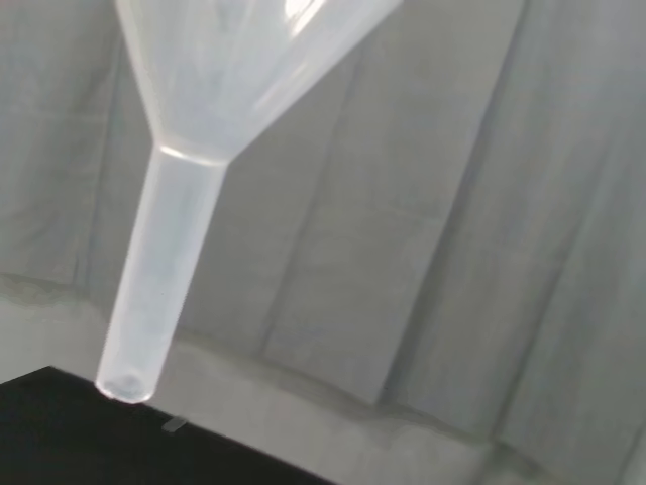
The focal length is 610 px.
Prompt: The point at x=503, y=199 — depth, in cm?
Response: Approximately 107.8 centimeters.

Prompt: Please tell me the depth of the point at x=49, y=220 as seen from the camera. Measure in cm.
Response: Approximately 125.8 centimeters.

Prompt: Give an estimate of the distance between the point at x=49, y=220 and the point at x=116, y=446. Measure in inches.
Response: Approximately 25.6 inches.

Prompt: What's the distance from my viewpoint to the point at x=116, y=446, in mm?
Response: Approximately 764 millimeters.

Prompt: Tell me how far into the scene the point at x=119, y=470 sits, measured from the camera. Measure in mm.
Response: Approximately 720 millimeters.

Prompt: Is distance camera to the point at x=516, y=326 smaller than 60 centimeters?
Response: No.

